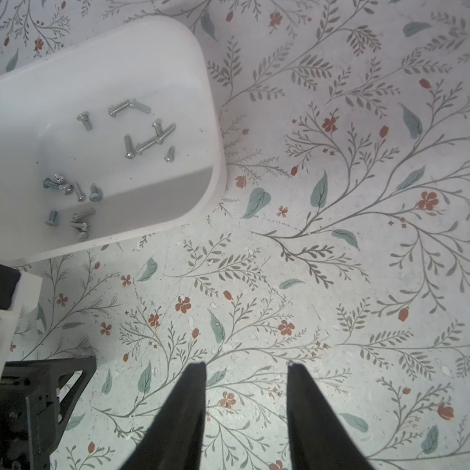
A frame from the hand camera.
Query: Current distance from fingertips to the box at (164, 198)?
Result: 21.4 centimeters.
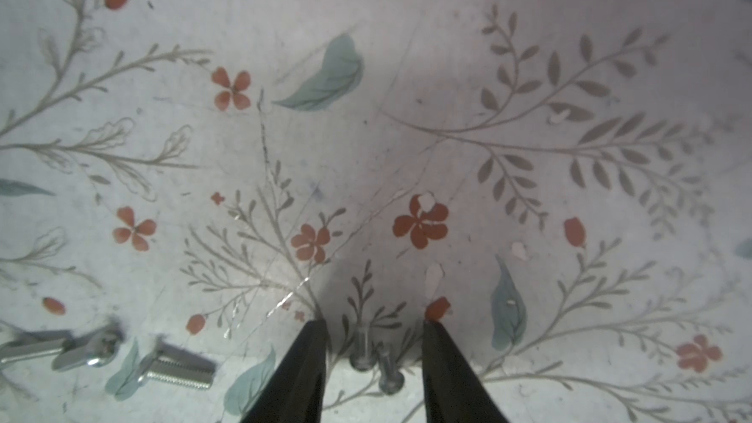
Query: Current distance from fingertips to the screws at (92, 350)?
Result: 9.4 centimeters.
